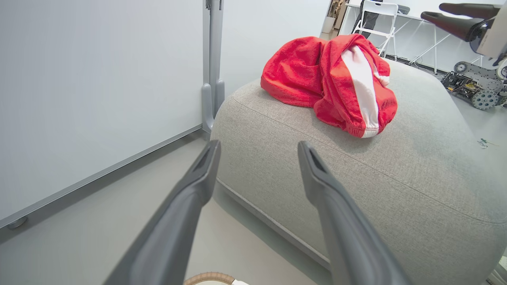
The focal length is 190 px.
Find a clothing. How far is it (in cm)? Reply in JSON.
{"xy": [326, 75], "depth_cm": 29.6}
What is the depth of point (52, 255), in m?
0.384
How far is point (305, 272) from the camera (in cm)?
44.7
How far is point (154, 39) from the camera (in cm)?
46.8
